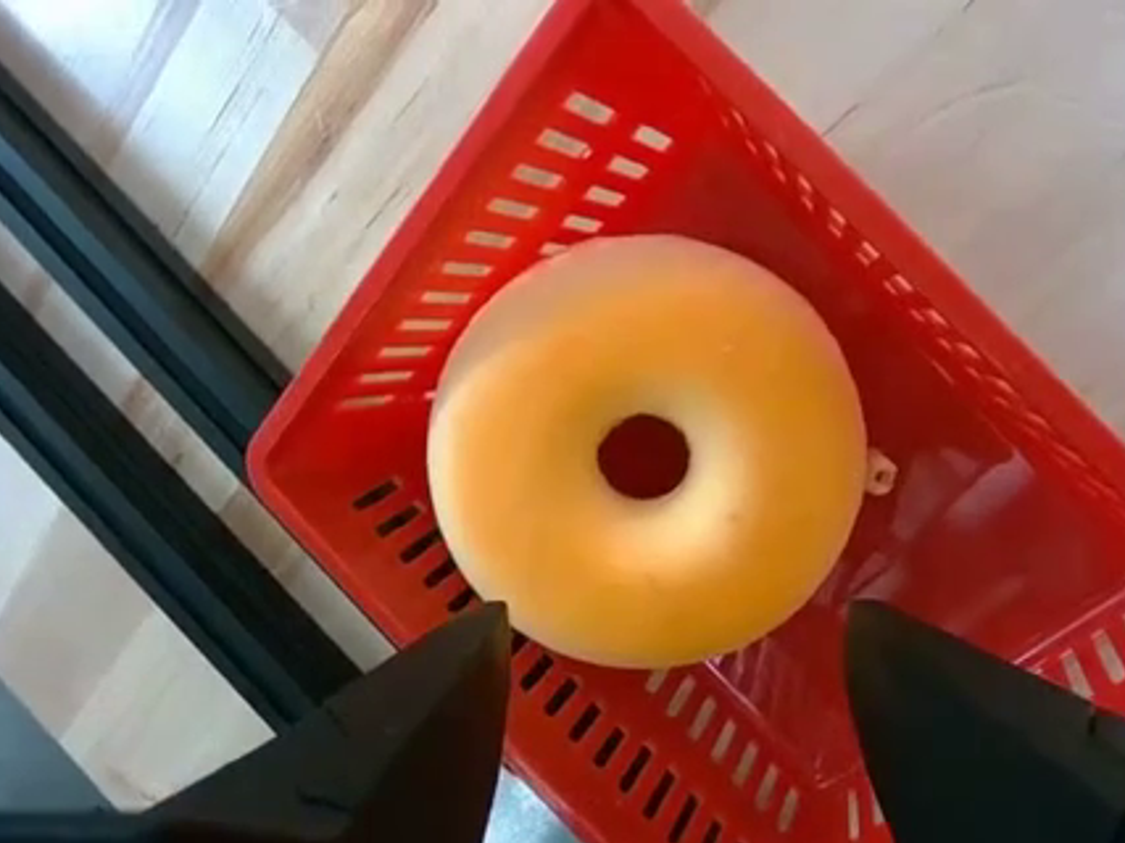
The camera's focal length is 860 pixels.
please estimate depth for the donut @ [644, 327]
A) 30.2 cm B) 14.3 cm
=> B) 14.3 cm
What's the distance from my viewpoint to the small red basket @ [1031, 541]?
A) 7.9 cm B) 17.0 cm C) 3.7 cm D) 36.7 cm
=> B) 17.0 cm
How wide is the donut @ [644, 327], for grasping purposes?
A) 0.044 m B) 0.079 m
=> B) 0.079 m
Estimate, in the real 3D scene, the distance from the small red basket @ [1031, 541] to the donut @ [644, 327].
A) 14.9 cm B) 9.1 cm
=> B) 9.1 cm
